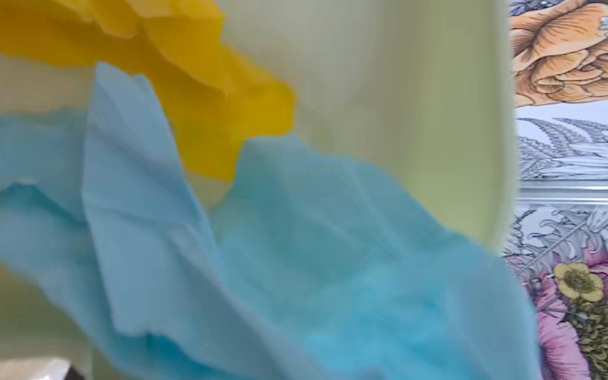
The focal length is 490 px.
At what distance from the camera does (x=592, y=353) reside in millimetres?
982

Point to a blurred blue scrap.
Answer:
(263, 275)

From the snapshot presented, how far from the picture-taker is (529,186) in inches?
40.76

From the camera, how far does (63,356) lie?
0.256 ft

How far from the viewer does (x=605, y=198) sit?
3.371 feet

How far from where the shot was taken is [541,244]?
1032 millimetres

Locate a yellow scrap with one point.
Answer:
(73, 2)

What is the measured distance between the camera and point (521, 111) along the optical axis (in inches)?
31.07

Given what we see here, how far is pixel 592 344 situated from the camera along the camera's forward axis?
985mm
